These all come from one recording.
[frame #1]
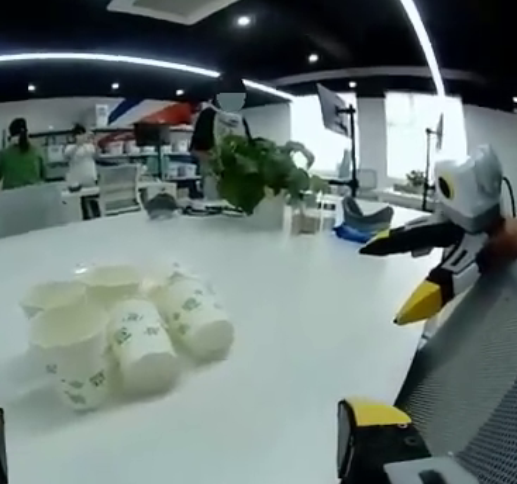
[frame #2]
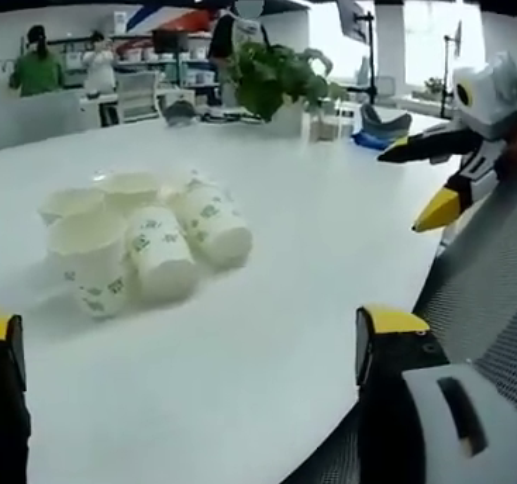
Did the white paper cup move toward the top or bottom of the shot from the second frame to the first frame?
bottom

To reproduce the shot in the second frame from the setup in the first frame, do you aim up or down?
down

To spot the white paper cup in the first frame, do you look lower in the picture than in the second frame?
yes

